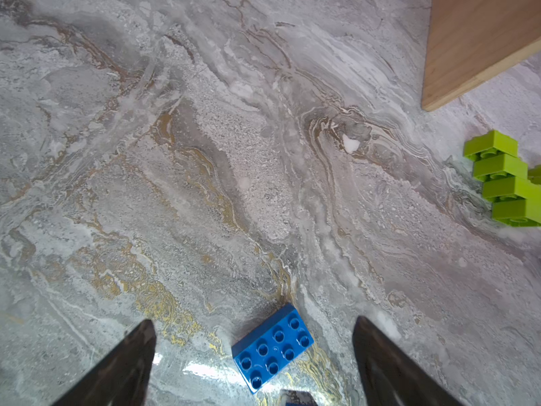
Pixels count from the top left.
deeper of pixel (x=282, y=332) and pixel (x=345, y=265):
Pixel (x=345, y=265).
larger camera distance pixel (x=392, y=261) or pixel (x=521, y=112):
Pixel (x=521, y=112).
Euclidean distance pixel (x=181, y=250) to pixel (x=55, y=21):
234mm.
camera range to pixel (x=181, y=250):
201mm.
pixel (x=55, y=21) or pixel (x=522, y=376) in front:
Pixel (x=55, y=21).
